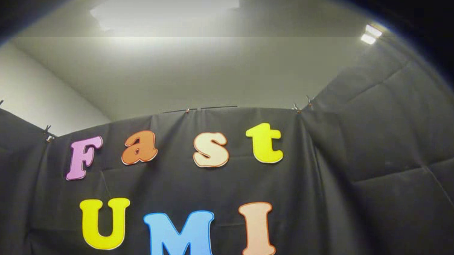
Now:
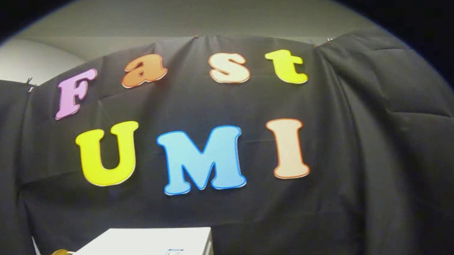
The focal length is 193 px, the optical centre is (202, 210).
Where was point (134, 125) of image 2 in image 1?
[126, 202]
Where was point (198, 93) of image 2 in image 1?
[182, 176]
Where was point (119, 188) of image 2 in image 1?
[111, 253]
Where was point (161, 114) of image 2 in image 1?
[149, 195]
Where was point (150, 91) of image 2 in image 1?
[142, 170]
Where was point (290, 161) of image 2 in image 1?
[258, 243]
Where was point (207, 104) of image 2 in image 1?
[189, 187]
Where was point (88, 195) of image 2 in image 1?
[85, 251]
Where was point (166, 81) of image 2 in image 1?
[156, 162]
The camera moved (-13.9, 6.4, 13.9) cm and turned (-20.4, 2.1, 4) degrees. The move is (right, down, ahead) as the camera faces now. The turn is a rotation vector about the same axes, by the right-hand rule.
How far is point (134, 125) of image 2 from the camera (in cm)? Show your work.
Same point in image 1: (126, 202)
Lens distortion: too large to triangulate
Depth by eye ≈ 70.6 cm
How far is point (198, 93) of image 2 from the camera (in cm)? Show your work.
Same point in image 1: (182, 176)
Lens distortion: too large to triangulate
Depth by eye ≈ 66.6 cm
